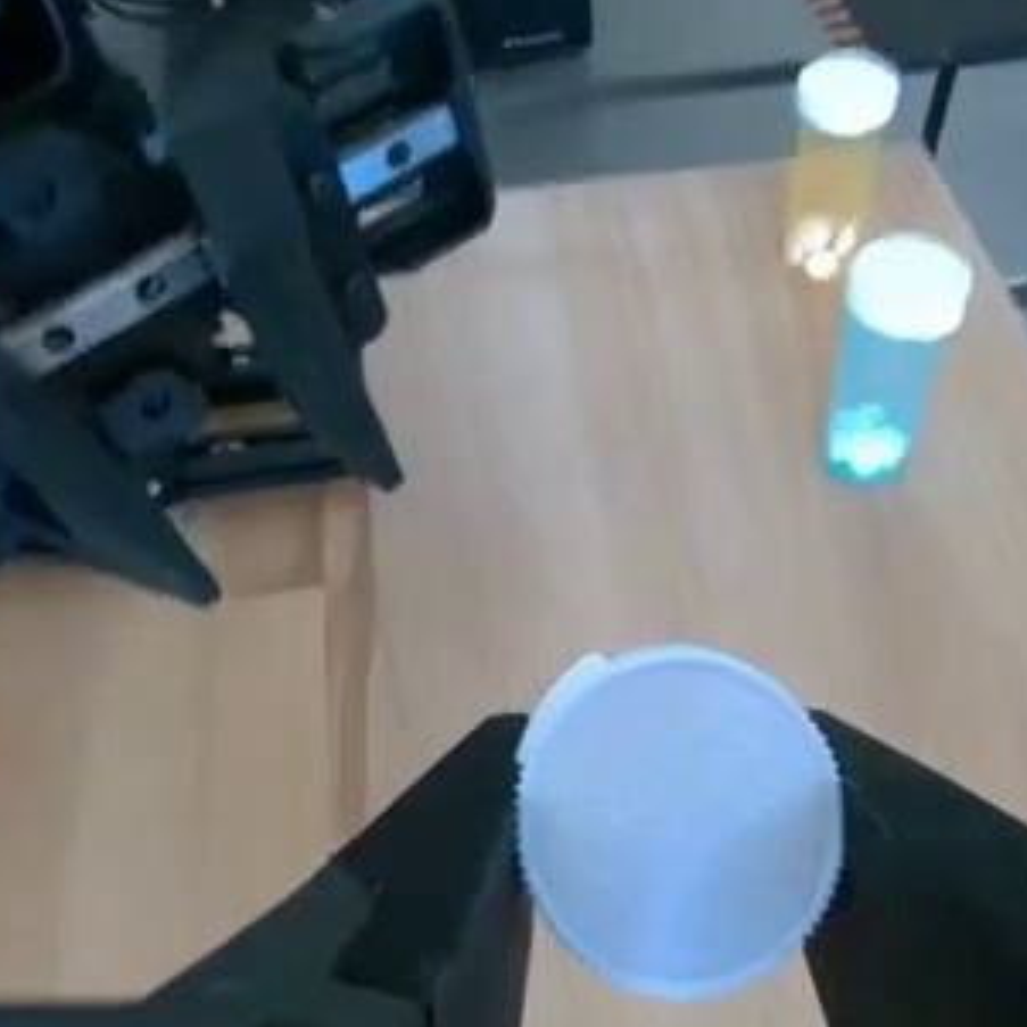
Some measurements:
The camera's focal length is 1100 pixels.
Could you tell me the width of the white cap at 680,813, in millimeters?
That'd be about 26 millimeters.

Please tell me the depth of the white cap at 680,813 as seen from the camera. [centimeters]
The white cap at 680,813 sits about 8.4 centimeters away.

